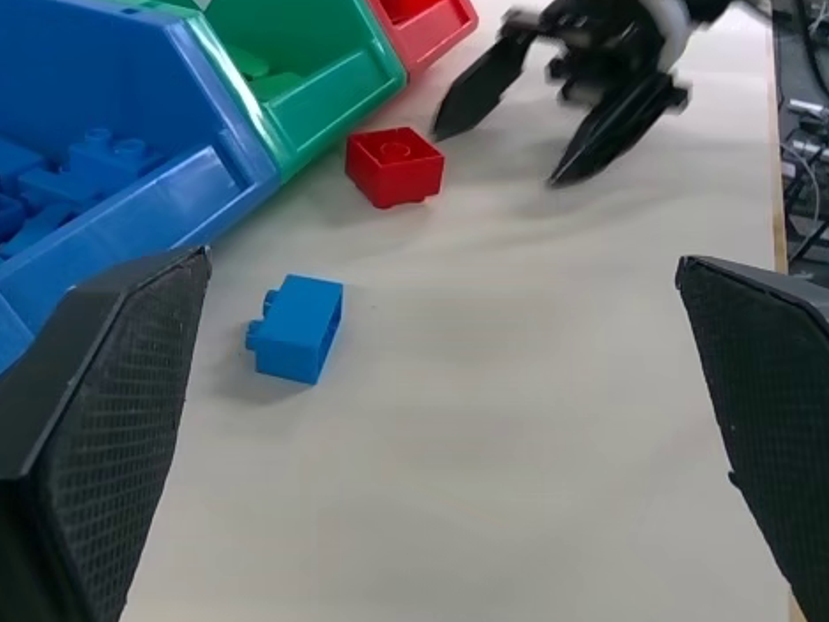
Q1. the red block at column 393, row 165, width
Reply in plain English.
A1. 4.2 cm

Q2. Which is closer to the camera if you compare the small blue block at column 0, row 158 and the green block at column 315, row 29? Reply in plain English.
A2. That would be the small blue block.

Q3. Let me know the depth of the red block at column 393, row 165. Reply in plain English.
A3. 28.2 cm or so.

